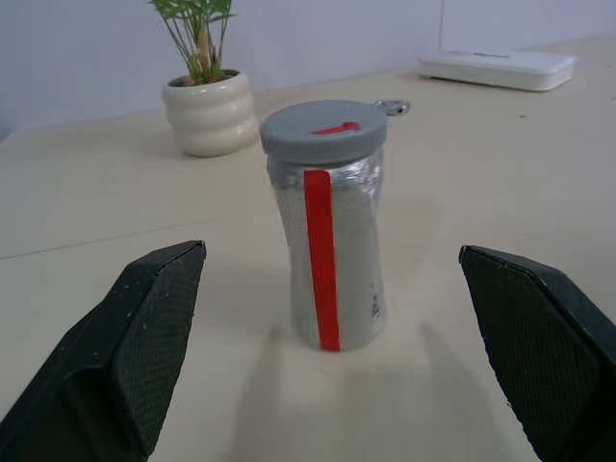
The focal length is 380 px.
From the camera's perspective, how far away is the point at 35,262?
0.269m

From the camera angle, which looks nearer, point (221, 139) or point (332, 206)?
point (332, 206)

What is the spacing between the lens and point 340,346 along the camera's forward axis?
16.9 cm

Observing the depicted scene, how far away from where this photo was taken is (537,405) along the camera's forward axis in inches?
2.74

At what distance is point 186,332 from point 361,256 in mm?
76

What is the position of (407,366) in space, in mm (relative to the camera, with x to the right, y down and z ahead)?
(42, 57, 161)

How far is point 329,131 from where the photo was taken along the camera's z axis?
125 millimetres

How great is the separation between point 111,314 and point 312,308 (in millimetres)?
103

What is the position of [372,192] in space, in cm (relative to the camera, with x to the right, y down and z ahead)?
(2.3, -1.4, 13.4)

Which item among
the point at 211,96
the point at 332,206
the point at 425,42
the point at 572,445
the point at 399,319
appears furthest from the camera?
the point at 425,42

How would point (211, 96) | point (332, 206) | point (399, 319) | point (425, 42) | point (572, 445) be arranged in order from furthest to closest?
point (425, 42) > point (211, 96) > point (399, 319) > point (332, 206) > point (572, 445)

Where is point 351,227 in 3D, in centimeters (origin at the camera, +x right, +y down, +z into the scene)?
(1.6, -0.1, 13.6)

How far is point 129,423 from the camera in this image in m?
0.062

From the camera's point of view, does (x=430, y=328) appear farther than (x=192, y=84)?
No

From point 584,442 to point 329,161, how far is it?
9.3cm

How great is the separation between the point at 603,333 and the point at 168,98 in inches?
16.02

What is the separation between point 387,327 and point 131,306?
13.7cm

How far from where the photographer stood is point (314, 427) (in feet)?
0.466

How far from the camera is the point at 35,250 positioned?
0.926ft

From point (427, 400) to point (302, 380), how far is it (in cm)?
5.1

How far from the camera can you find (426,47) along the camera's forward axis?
0.629 m

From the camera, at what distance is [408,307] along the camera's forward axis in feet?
0.616

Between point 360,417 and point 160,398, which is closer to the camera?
point 160,398
